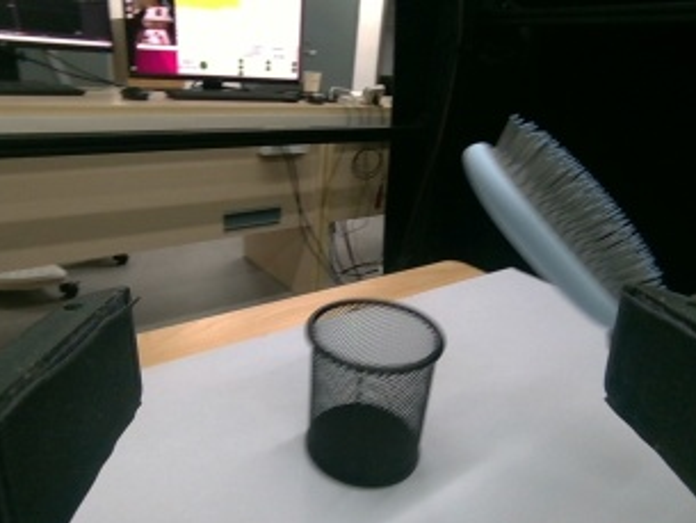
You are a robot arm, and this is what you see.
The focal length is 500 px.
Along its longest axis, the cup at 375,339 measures 12.4 centimetres.
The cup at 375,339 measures 7.4 centimetres across.
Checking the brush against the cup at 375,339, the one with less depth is the brush.
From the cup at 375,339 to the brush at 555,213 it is 16.4 centimetres.
